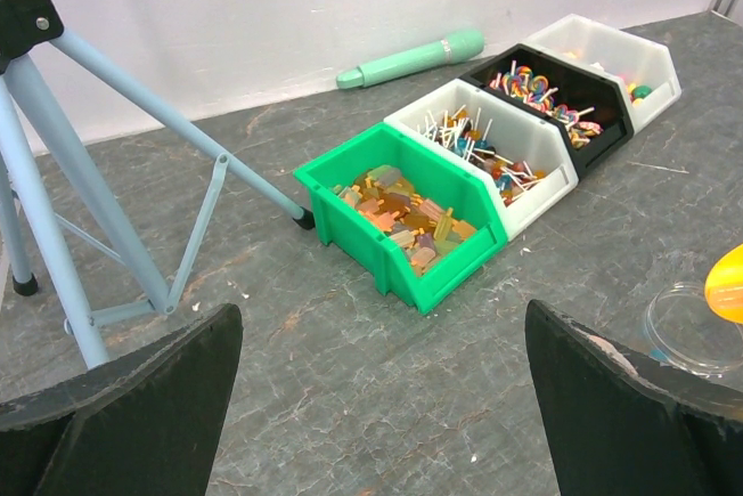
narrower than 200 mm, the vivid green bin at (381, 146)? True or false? true
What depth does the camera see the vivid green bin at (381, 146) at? The vivid green bin at (381, 146) sits about 52.7 cm away.
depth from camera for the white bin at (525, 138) It's about 53.9 cm away.
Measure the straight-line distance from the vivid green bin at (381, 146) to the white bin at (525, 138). The distance is about 15.9 cm.
